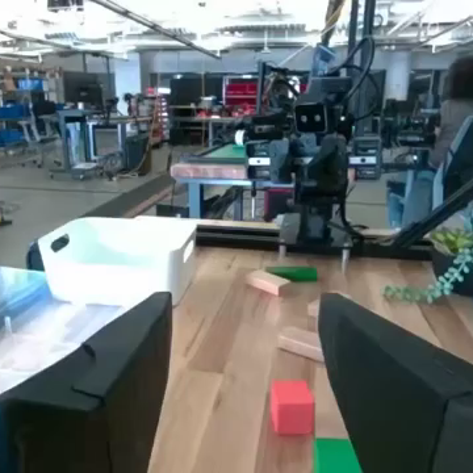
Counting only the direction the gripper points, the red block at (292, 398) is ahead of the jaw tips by 7.2 inches.
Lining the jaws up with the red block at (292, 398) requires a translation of 2.0 inches to the right and 7.2 inches down.
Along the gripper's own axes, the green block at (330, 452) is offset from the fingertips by 2.8 inches to the right, 7.3 inches down and 5.2 inches forward.
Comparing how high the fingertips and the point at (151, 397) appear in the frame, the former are higher.
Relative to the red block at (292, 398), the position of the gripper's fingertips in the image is higher.
